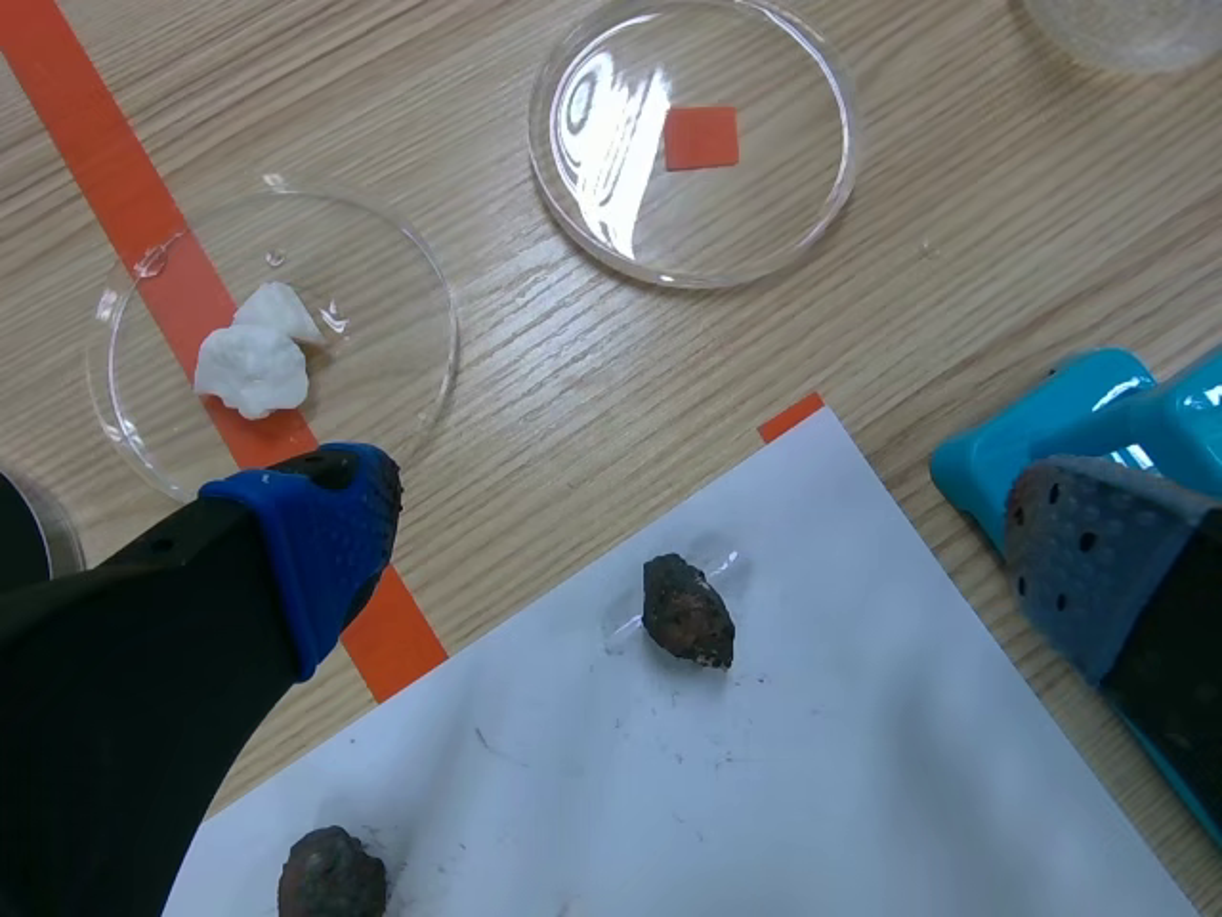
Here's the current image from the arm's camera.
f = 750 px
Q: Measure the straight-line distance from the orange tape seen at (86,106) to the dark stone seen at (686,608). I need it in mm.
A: About 217 millimeters, straight-line.
